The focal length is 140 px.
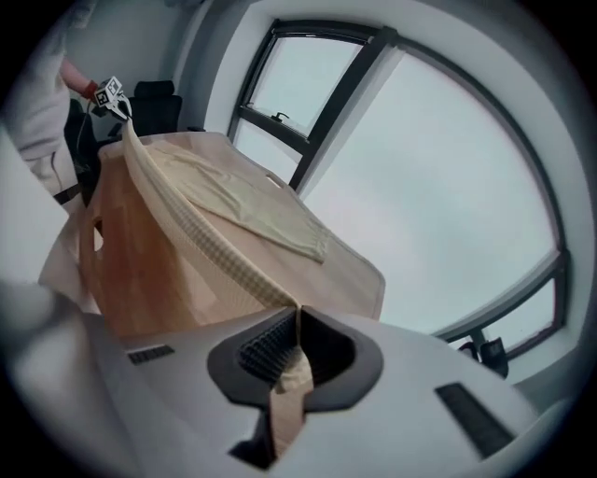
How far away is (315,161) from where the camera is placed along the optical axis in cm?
79.9

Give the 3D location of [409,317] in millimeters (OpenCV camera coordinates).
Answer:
(861, 628, 829)

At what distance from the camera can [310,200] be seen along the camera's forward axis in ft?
3.308

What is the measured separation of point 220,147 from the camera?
2.134 ft

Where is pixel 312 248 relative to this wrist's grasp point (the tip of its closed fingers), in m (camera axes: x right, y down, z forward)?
(0.054, -0.014, 0.354)

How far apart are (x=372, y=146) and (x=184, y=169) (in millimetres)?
898

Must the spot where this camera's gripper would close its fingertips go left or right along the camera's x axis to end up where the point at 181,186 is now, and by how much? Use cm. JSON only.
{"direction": "left", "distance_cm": 37.2}

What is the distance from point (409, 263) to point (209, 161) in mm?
1216

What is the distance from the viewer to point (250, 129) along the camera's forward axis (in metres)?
1.022

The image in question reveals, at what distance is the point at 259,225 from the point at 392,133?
0.801m

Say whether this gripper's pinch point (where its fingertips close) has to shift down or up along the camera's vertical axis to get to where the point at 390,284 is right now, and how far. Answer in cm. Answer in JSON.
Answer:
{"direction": "down", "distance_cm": 27.8}

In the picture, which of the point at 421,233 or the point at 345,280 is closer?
the point at 345,280

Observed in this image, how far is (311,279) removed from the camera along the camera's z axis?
1.250 ft

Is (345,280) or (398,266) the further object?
(398,266)

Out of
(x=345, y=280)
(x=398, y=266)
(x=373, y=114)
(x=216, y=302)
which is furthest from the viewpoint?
(x=398, y=266)

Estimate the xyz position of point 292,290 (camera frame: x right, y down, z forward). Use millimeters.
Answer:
(-16, 134, 335)

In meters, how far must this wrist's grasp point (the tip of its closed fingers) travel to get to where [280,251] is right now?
0.294

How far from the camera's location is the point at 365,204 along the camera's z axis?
788 mm

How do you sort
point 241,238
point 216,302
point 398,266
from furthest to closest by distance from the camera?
point 398,266, point 241,238, point 216,302

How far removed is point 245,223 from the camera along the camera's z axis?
1.307 ft

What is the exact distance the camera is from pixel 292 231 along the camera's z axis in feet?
1.546

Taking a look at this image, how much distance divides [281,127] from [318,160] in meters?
0.382

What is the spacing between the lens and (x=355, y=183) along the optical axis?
77.5 cm

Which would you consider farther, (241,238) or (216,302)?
(241,238)

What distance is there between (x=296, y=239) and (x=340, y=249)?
0.192 meters

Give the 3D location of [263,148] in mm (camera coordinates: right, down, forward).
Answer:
(-293, -731, 1035)

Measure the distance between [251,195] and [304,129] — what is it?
27.21 inches
